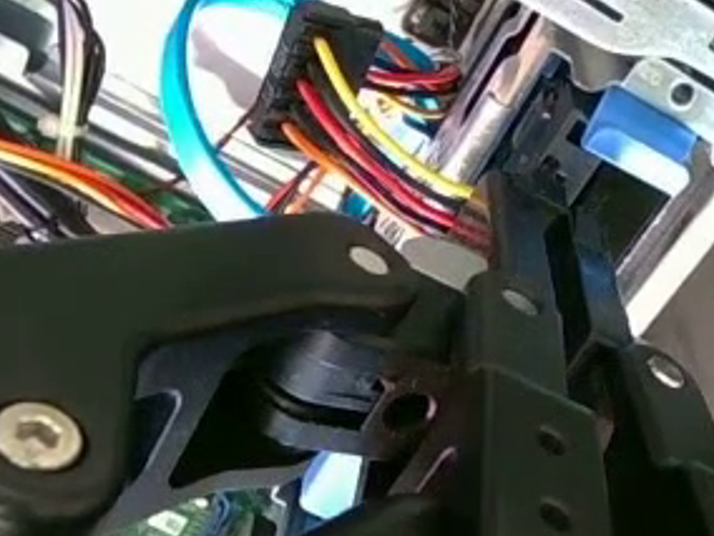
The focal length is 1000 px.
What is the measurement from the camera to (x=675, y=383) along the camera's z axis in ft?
0.405

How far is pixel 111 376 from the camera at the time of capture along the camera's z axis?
3.17 inches

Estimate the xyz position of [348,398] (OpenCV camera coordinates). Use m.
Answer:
(-0.001, 0.015, 0.112)

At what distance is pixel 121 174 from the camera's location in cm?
33.8

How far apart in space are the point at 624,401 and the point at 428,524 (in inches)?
1.69

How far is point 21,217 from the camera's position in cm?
26.3

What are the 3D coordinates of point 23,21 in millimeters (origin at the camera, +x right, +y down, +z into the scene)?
(-101, -75, 317)

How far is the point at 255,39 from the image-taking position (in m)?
0.315

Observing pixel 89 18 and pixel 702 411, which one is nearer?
pixel 702 411

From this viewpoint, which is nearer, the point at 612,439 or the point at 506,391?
the point at 506,391

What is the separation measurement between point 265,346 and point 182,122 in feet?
0.221

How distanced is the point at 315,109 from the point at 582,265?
0.051 meters

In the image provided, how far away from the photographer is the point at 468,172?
16.9cm

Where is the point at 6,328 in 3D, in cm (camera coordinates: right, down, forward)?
(-2.7, 0.5, 8.1)

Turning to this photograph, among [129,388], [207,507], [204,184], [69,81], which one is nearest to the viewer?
[129,388]

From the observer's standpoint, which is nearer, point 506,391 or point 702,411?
point 506,391

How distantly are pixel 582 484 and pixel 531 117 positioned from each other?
0.090 meters

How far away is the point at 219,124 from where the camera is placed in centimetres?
33.1

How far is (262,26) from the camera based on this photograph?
0.313 m

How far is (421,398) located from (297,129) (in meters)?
0.068

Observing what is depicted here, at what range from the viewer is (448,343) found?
115mm

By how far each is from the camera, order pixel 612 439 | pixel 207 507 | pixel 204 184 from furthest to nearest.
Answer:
pixel 207 507 → pixel 204 184 → pixel 612 439
